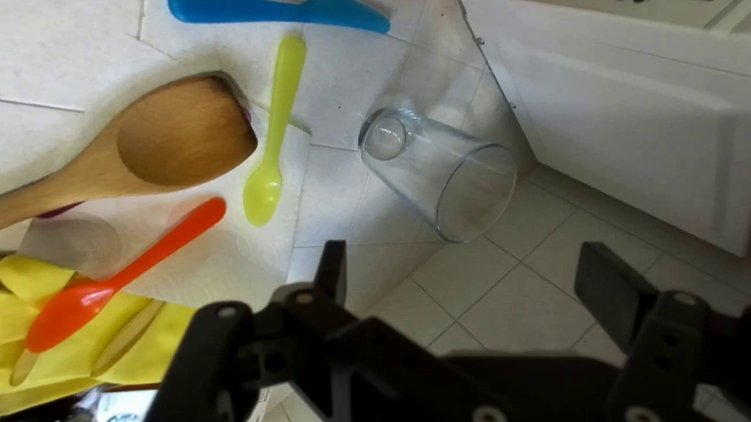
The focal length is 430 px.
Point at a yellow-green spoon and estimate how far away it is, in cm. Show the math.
Pixel: (261, 191)
Opposite edges: (253, 224), (300, 38)
Apparent span = √((300 - 253)² + (224 - 38)²) = 192 px
Real span ≈ 15.7 cm
Distance from the camera = focal length · real span / apparent span = 430 · 15.7 / 192 = 35.2 cm
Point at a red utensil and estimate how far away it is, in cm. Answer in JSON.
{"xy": [77, 303], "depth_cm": 28.3}
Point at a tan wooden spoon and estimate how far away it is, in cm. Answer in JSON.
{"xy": [178, 138], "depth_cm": 29.8}
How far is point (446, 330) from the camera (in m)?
0.498
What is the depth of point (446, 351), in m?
0.482
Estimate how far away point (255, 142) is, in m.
0.313
